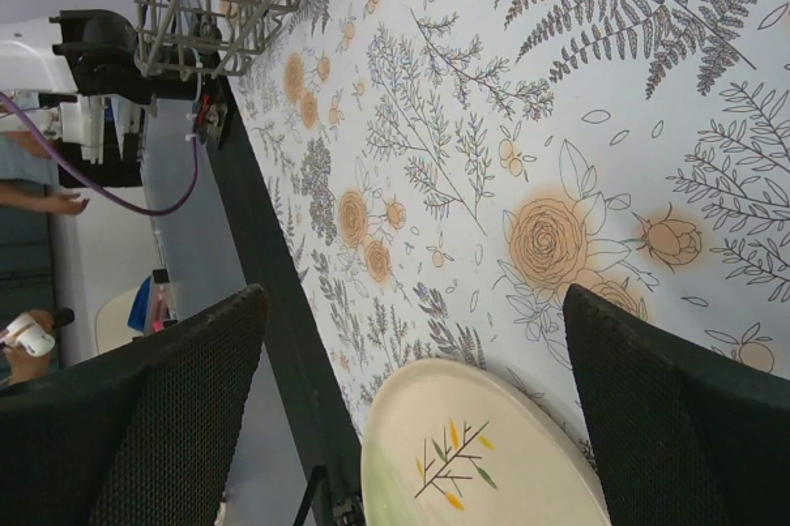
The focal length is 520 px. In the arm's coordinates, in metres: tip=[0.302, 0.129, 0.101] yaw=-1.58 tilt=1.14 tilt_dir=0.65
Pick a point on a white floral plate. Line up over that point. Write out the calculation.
White floral plate: at (462, 456)
Spot straight below the gripper: (597, 268)
Offset right in the image: about -0.074 m
Offset up in the image: about -0.107 m
Image right, in the arm's axes = (cos(yaw), sin(yaw)) = (cos(-1.58), sin(-1.58)) = (-0.009, -1.000)
Image up, in the arm's axes = (-sin(yaw), cos(yaw)) = (1.000, -0.009)
Move = offset right * image right + offset up * image up = -0.074 * (-0.009, -1.000) + (-0.107) * (1.000, -0.009) = (-0.106, 0.075) m
Target = tip + move = (0.302, 0.129) + (-0.106, 0.075) = (0.196, 0.204) m
Length of the move = sqrt((-0.106)^2 + 0.075^2) = 0.130 m
Lined up before the move (within 0.02 m)? 0.130 >= 0.02, so no
